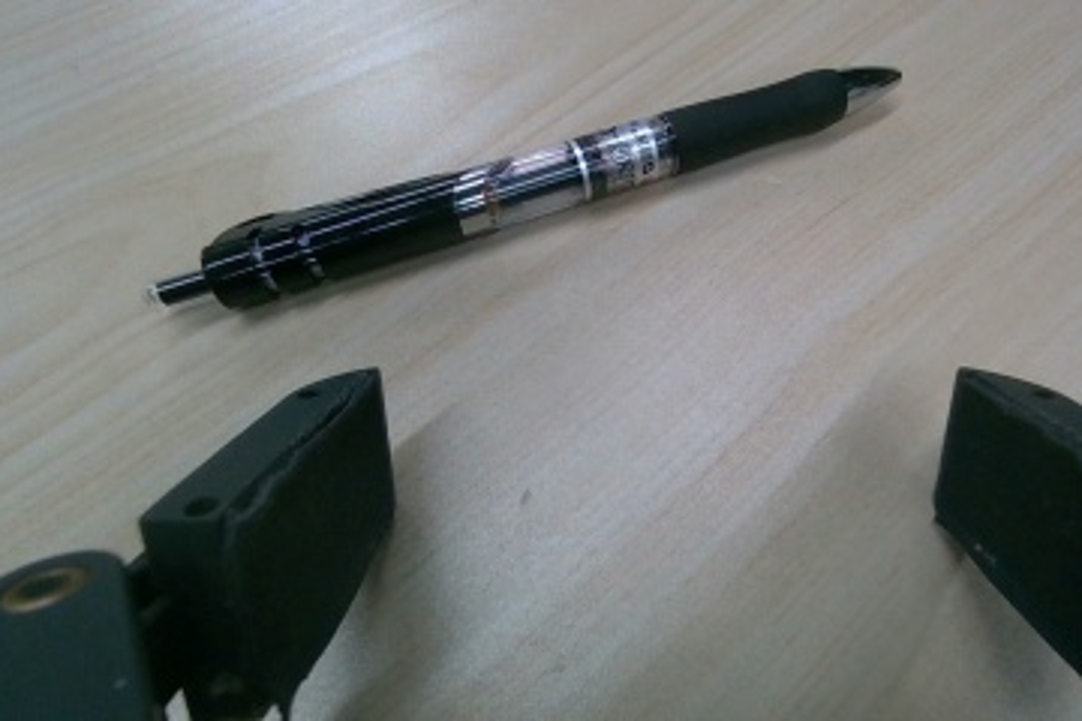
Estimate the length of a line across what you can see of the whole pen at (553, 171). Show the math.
Actual size ≈ 15.5 cm
Endpoints: (150, 293), (893, 70)
Apparent size = √((893 − 150)² + (293 − 70)²) = 776 px
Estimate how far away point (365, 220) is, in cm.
11.8
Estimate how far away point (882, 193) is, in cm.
13.3
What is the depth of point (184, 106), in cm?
14.5
